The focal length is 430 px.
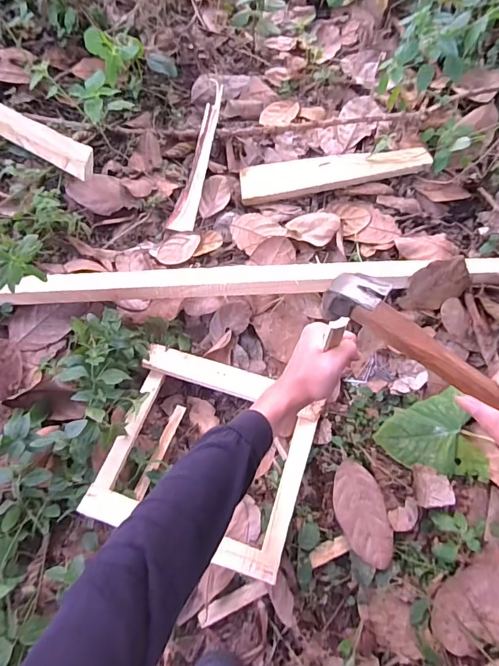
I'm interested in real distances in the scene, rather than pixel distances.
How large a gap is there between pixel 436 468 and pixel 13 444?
1.865 ft

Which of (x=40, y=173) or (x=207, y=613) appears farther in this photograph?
(x=40, y=173)

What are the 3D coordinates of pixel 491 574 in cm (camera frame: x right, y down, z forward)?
(30.9, 30.6, 57.0)

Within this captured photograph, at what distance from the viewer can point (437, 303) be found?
2.219 ft

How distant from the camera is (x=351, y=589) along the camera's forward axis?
0.582m

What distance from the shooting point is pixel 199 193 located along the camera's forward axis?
0.773 m

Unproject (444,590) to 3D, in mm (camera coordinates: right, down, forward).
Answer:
(249, 326, 572)

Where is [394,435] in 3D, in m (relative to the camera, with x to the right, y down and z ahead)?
(0.214, 0.149, 0.644)

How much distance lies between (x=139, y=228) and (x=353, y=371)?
0.442 metres

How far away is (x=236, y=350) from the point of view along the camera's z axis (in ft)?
2.292

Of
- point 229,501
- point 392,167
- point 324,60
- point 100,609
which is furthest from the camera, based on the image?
point 324,60

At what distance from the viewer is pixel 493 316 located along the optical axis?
2.100 ft

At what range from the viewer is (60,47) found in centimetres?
83.2

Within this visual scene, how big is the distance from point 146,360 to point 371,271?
38.0cm

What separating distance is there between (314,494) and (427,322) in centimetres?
32.1

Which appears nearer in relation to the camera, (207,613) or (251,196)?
(207,613)

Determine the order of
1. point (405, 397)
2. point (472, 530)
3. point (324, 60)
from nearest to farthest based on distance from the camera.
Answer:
point (472, 530), point (405, 397), point (324, 60)

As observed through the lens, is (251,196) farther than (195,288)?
Yes

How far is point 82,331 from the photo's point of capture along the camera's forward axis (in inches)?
25.27

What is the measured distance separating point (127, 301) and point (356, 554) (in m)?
0.498

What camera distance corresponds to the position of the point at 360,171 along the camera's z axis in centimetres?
75.4

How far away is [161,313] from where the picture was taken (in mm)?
719

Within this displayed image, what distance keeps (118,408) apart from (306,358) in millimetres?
319
